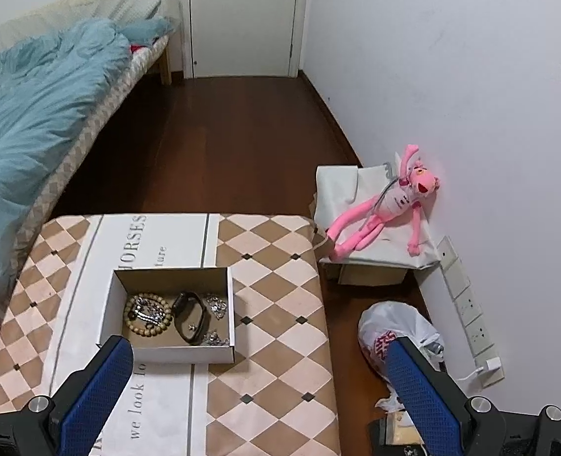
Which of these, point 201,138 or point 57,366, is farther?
point 201,138

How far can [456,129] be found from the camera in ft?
2.367

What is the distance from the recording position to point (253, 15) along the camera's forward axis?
1896 mm

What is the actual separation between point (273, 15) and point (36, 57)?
167.9cm

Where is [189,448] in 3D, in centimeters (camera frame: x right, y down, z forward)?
(-11.3, 28.0, 30.3)

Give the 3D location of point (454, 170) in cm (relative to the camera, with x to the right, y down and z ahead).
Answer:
(49.3, -17.1, 75.5)

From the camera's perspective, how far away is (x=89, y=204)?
1174mm

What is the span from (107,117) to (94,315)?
2.780ft

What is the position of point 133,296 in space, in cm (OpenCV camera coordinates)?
(-23.4, 10.7, 43.9)

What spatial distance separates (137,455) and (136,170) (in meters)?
1.329

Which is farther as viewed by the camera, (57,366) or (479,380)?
(479,380)

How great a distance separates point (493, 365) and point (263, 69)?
245.9cm

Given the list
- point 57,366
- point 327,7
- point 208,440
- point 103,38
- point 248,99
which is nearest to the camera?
point 208,440

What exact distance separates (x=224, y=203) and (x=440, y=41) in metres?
1.018

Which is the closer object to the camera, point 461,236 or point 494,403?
point 494,403

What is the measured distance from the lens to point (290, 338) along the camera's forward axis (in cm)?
43.0

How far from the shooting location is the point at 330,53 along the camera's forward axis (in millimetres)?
1619

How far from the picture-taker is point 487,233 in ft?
2.091

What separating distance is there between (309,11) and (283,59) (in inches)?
19.31

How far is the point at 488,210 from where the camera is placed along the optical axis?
634 millimetres

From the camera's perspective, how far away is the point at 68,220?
537 mm

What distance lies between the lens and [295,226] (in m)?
0.584

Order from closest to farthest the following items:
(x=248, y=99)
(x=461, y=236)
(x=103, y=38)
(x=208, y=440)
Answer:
(x=208, y=440)
(x=461, y=236)
(x=103, y=38)
(x=248, y=99)
